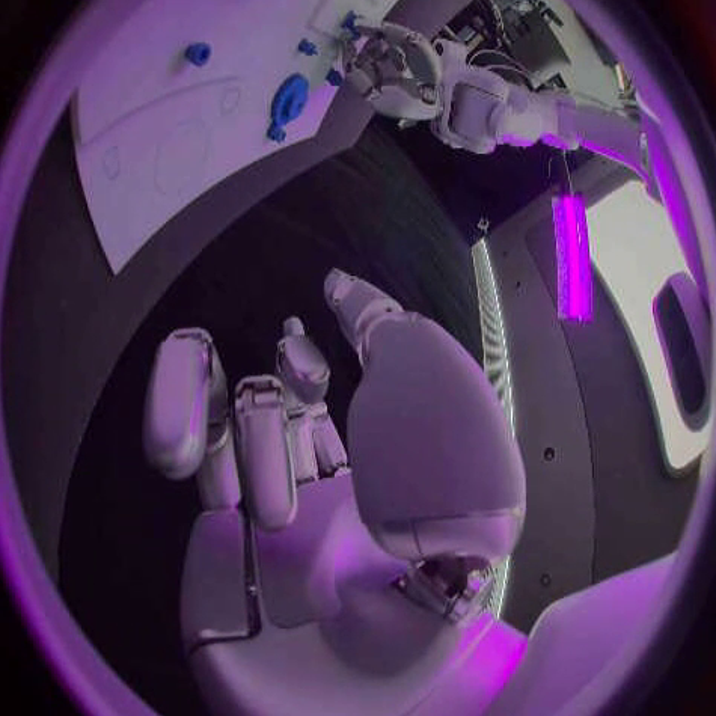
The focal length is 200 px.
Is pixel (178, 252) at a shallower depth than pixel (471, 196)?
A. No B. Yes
B
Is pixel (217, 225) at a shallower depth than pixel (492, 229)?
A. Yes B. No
A
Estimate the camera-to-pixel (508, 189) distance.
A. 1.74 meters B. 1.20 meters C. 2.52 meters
A
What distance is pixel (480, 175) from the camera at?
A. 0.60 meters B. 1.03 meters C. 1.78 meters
C
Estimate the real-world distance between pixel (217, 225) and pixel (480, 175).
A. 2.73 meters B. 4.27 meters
A
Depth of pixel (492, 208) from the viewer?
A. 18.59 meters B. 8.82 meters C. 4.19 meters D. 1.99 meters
D
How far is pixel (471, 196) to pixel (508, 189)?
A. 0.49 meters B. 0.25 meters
A
